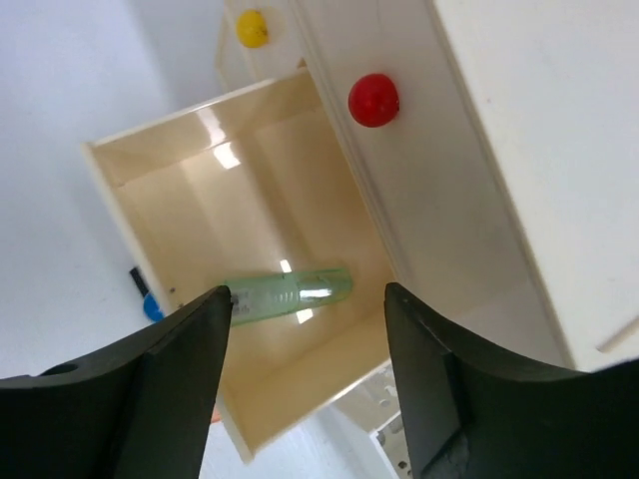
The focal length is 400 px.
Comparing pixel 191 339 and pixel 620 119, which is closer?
pixel 191 339

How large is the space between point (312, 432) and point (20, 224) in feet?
0.898

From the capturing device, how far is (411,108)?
0.135 metres

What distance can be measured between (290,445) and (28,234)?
256mm

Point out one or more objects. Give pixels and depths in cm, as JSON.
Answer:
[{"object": "red-knobbed", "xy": [374, 100], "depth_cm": 14.0}, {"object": "green highlighter", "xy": [291, 293], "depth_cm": 23.8}]

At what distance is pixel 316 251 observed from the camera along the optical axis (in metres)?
0.255

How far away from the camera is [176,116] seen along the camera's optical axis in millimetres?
168

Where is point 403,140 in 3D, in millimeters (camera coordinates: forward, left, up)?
(146, -30, 38)

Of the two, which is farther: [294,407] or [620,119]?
[294,407]

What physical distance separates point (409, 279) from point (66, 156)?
0.853 feet

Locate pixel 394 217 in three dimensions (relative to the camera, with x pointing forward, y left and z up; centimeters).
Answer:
(17.2, -3.2, 1.1)

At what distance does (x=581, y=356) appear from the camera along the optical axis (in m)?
0.118

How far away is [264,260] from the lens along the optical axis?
244 mm

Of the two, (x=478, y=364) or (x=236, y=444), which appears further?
(x=236, y=444)

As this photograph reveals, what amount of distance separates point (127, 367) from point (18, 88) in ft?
0.979

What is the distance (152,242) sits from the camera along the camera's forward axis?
21.4 centimetres

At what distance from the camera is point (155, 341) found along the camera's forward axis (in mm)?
92

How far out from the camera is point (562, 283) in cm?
11.8
